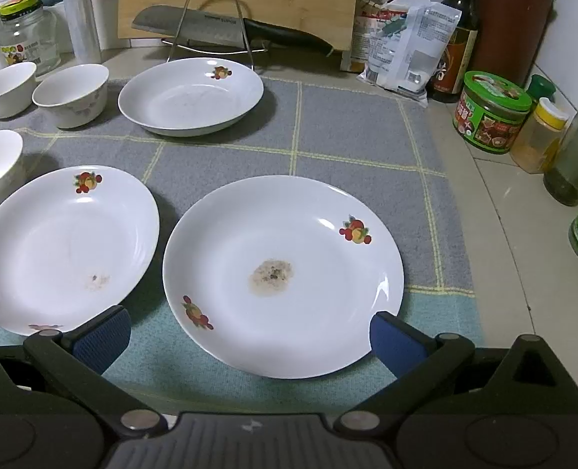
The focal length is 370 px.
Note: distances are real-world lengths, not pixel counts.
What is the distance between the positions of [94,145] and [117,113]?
6.8 centimetres

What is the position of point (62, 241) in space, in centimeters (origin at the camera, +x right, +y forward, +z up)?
(-20.4, 29.4, -0.8)

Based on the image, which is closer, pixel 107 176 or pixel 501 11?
pixel 107 176

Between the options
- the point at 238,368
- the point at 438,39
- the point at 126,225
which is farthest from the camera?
the point at 438,39

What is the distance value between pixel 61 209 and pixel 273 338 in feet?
0.78

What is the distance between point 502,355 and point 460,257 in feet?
0.90

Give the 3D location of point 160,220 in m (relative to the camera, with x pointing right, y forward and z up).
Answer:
(-0.118, 0.328, 0.013)

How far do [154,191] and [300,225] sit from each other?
0.490 feet

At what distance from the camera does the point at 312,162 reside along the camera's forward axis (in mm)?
397

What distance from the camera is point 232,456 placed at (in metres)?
0.05

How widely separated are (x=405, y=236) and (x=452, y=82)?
1.046ft

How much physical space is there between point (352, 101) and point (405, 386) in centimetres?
47.6

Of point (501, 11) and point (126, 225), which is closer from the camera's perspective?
point (126, 225)

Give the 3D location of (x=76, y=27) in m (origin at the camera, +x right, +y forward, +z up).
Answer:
(-0.337, 0.463, 0.339)

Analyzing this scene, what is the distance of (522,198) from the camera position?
401 mm

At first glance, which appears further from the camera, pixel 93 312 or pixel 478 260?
pixel 478 260

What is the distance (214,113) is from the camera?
0.43 m

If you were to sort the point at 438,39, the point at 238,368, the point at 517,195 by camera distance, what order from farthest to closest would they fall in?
1. the point at 438,39
2. the point at 517,195
3. the point at 238,368

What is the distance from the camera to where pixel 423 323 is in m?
0.28

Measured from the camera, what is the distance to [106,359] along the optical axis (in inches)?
3.94

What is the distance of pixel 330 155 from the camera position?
408 millimetres

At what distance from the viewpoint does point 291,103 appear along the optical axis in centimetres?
47.0

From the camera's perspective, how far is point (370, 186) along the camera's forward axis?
381mm
